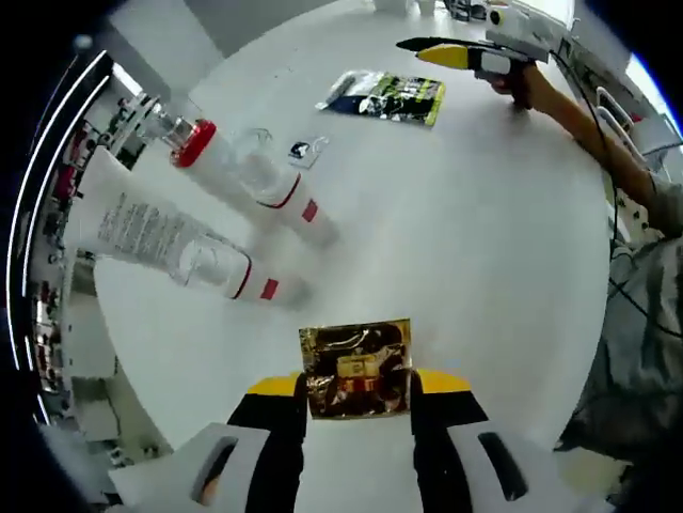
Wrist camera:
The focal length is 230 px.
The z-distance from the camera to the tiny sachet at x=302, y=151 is 244 mm.
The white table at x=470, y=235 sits 185 mm from the camera.
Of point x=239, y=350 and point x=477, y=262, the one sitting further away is point x=239, y=350.
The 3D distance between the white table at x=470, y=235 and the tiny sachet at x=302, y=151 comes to 210 mm.
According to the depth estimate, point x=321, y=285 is 203 mm from the camera.
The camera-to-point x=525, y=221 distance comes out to 174 mm.
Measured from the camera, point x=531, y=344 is 150 mm away.
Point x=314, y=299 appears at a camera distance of 201 mm.
